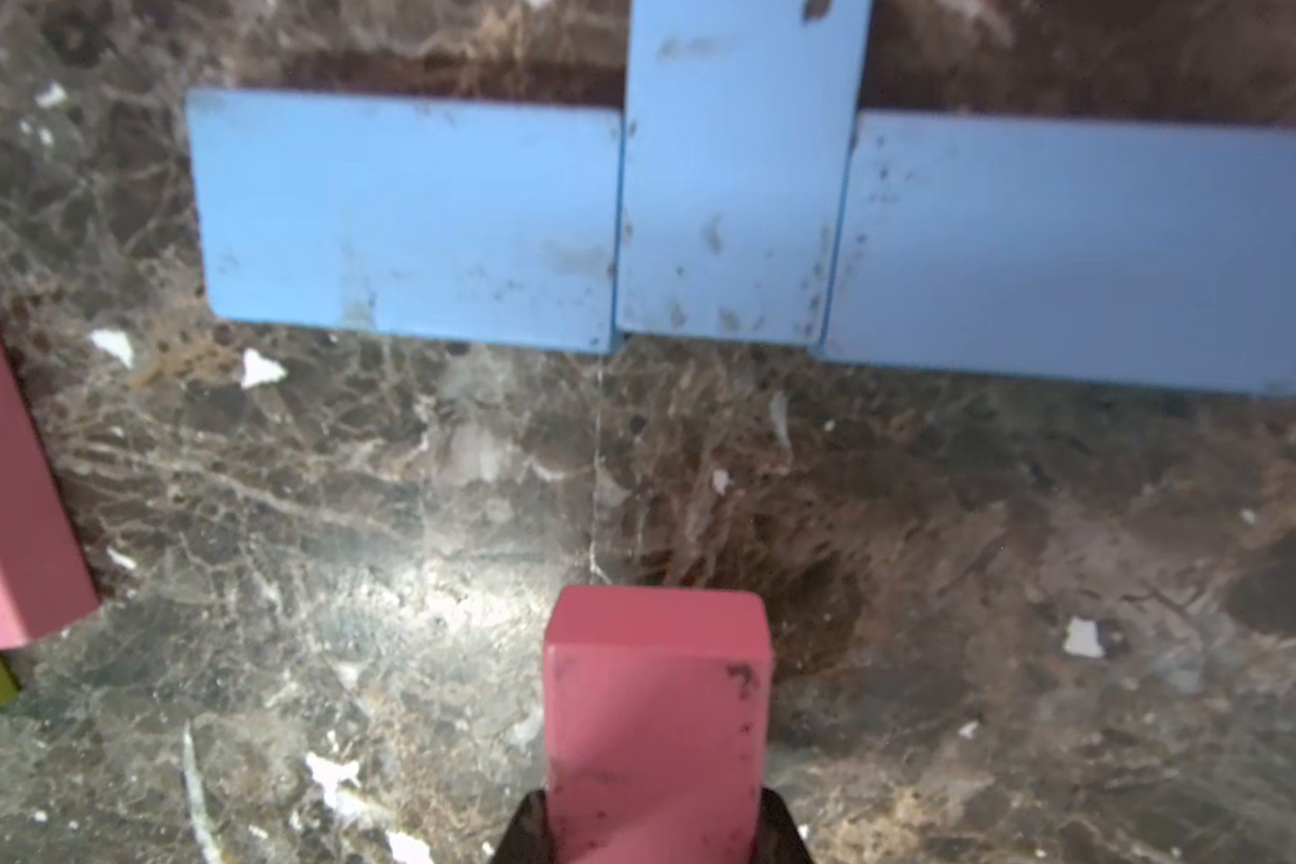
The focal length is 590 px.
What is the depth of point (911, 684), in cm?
10.5
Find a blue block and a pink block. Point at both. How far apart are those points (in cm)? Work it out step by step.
Blue block: at (1134, 254), depth ≈ 7.3 cm
Pink block: at (659, 661), depth ≈ 7.0 cm
Difference in the image plane ≈ 7.5 cm
Depth difference = 7.3 - 7.0 = 0.3 cm
Straight-line distance = √(difference in the image plane² + depth difference²) = √(7.5² + 0.3²) = 7.5 cm
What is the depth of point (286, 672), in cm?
12.0
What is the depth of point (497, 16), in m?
0.09
